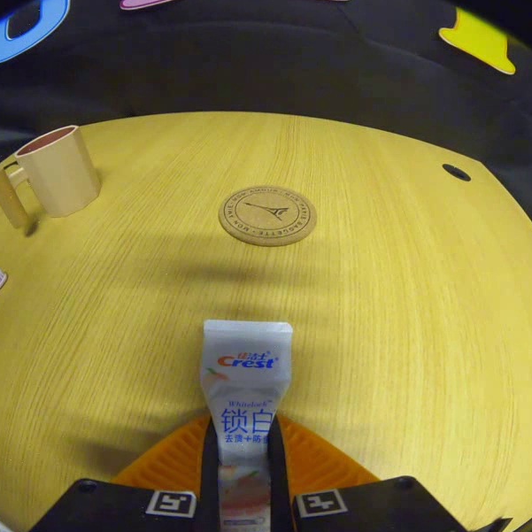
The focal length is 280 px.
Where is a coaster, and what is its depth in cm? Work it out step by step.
Location: (268, 216)
Edges: (219, 215), (316, 215)
Size in the image = 316 - 219 = 97 px
Physical size: about 9.1 cm
Depth = focal length * physical size / size in the image = 280 * 9.1 / 97 = 26.3 cm
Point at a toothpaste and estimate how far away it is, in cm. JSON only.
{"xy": [249, 393], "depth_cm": 12.9}
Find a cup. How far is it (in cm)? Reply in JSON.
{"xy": [56, 170], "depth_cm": 22.0}
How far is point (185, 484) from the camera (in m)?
0.08
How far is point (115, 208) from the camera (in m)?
0.28
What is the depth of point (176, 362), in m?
0.17
